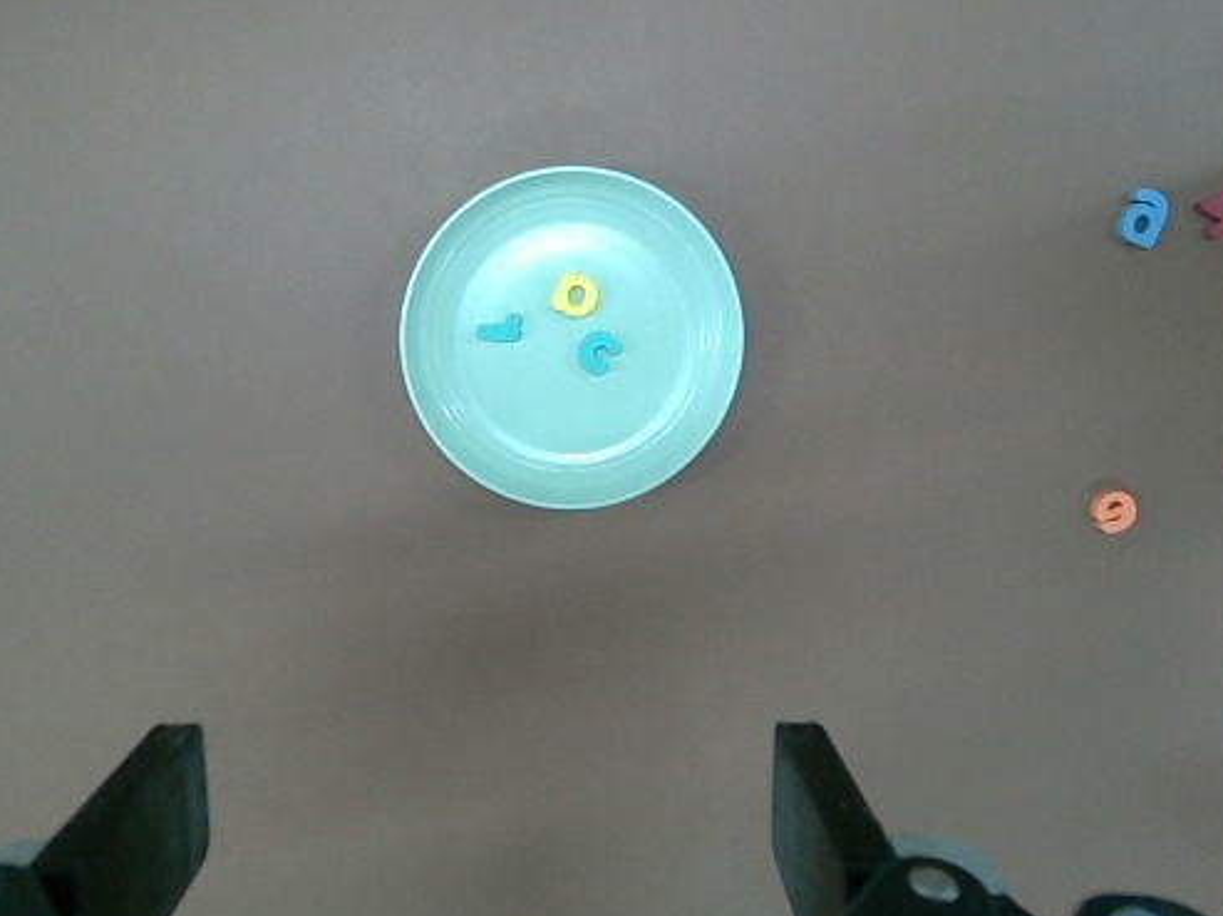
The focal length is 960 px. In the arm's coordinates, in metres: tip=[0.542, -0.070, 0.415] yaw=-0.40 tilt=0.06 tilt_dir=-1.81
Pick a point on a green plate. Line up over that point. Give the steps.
Green plate: pixel (564, 408)
Spot straight below the gripper: (530, 386)
Offset right in the picture ≈ 0.020 m
Offset up in the picture ≈ -0.013 m
Picture right, in the arm's axes = (cos(yaw), sin(yaw)) = (cos(-0.40), sin(-0.40)) = (0.921, -0.389)
Picture up, in the arm's axes = (-sin(yaw), cos(yaw)) = (0.389, 0.921)
Move = offset right × picture right + offset up × picture up = 0.020 × (0.921, -0.389) + (-0.013) × (0.389, 0.921) = (0.013, -0.020) m
New position = tip + move = (0.542, -0.070) + (0.013, -0.020) = (0.555, -0.090) m
Length of the move = √(0.013² + (-0.020)²) = 0.024 m
Already lined up (within 0.02 m)? 0.024 ≥ 0.02, so no
